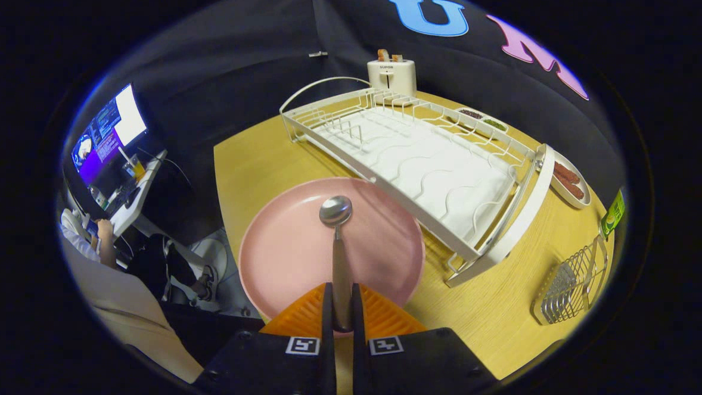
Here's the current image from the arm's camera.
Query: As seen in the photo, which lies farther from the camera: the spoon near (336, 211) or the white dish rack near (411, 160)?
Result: white dish rack
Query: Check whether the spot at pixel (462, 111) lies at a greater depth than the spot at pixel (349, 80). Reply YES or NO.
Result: NO.
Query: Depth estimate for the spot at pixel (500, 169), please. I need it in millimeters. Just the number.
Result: 261
